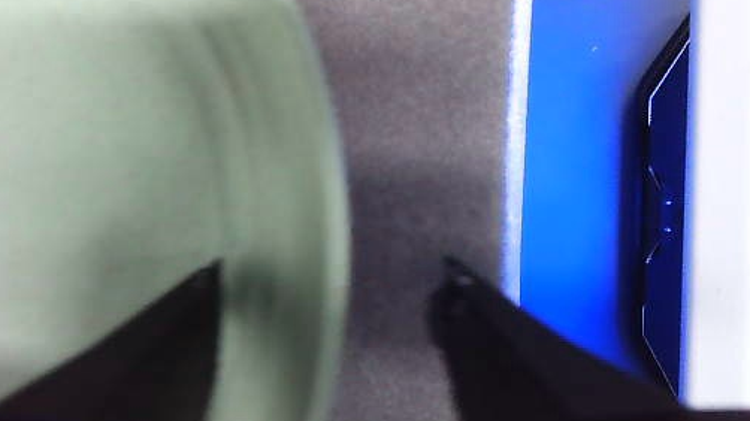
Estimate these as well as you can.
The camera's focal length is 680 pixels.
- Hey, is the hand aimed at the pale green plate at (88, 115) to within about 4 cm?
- nope
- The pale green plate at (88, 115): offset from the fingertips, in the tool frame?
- left 5.1 cm / up 2.8 cm / forward 2.1 cm
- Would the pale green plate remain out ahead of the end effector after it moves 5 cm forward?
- nope
